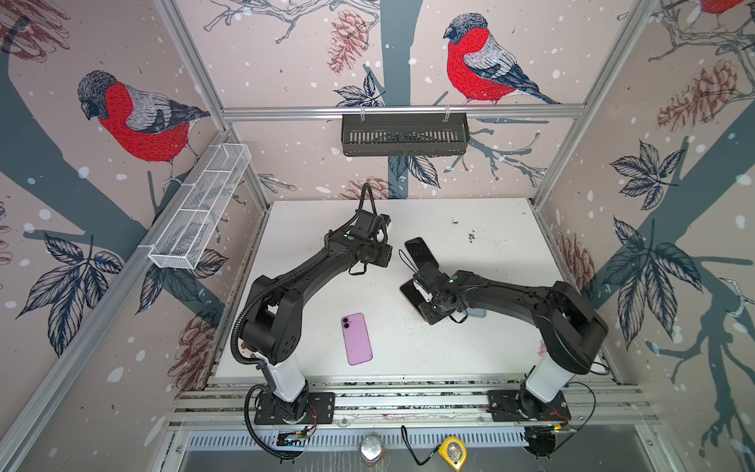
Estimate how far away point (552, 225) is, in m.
1.167
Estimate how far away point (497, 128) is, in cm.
102.1
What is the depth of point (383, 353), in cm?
84.5
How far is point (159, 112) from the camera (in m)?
0.728
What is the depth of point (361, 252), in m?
0.671
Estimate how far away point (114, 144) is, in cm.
61.3
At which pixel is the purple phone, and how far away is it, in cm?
(357, 346), 85.5 cm
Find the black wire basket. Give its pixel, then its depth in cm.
(361, 136), 95.8 cm
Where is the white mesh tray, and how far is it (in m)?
(179, 245), 0.711 m
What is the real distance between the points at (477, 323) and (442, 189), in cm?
57.5
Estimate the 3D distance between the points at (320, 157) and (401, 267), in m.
0.563
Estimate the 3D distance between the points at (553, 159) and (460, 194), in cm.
37.2
